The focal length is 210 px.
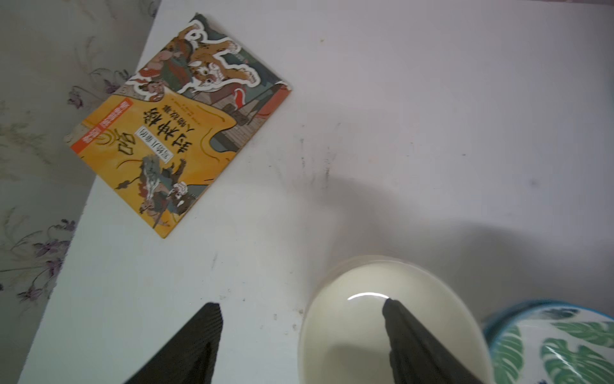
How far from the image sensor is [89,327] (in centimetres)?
23.9

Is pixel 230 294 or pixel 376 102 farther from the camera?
pixel 376 102

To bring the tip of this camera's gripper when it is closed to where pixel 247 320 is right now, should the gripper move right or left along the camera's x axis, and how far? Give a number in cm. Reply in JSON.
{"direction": "left", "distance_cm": 5.9}

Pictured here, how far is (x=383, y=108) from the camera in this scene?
0.259 m

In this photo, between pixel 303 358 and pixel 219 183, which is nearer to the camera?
pixel 303 358

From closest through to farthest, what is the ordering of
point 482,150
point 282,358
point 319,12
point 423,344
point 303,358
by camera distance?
point 423,344 < point 303,358 < point 282,358 < point 482,150 < point 319,12

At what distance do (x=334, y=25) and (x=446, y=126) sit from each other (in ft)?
0.631

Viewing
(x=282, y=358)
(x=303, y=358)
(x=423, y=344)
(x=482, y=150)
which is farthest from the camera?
(x=482, y=150)

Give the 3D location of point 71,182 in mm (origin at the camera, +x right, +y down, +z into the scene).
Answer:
(-326, -8, 303)

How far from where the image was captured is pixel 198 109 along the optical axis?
0.894 ft

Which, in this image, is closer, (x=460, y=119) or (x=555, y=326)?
(x=555, y=326)

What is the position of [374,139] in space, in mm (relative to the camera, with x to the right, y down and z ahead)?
(83, -54, 252)

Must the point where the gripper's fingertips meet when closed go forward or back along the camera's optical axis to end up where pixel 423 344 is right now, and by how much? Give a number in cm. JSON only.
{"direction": "back", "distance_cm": 2.7}

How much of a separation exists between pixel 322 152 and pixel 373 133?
0.064m

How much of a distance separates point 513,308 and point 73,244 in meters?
0.447

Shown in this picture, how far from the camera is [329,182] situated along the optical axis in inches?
9.71

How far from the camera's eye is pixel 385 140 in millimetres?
250

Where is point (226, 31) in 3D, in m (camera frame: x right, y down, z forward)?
(-0.110, -0.212, 0.308)

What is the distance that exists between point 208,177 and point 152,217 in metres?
0.077

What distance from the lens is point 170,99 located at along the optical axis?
27.5 centimetres

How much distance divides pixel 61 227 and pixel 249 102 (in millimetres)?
310

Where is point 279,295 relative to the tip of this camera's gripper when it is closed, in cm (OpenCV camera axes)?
(-2.5, 5.4, 13.1)

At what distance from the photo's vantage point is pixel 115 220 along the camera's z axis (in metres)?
0.263

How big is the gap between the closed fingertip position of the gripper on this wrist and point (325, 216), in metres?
0.147

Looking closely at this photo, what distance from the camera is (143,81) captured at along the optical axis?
27.8 centimetres

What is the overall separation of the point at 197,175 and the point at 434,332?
0.266 metres

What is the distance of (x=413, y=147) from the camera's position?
245 mm
